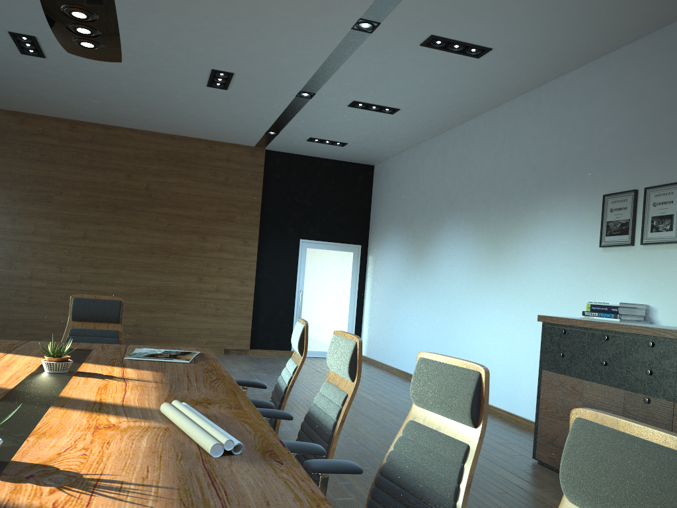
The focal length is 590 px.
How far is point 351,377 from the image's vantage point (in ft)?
8.62

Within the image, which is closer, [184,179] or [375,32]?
[375,32]

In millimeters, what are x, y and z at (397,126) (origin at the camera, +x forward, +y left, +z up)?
(8459, -855, 2229)

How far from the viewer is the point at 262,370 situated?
878 centimetres

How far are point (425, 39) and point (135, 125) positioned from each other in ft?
19.1

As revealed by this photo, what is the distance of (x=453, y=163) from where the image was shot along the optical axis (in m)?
8.21

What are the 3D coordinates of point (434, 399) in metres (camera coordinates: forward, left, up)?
(2.06, -0.34, -0.42)

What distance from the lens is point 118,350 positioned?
154 inches

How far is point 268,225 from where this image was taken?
1061cm

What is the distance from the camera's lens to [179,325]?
10061 mm

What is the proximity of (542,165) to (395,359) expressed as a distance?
171 inches

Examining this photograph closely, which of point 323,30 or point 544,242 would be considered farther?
point 544,242

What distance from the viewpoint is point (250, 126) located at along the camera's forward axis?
9.09m

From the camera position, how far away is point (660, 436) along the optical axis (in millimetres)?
1055

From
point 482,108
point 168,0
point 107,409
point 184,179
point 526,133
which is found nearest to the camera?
point 107,409

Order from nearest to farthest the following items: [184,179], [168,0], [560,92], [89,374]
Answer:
[89,374] < [168,0] < [560,92] < [184,179]

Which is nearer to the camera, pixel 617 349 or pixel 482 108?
pixel 617 349

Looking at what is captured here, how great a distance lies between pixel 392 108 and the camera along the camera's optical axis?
7623 millimetres

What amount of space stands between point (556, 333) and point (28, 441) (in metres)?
4.05

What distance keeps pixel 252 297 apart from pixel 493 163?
5.02 meters

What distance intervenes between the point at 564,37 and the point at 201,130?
6096mm

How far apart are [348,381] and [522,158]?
15.9 ft

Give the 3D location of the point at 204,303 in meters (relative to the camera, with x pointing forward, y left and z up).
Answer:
(10.18, 2.33, -0.39)
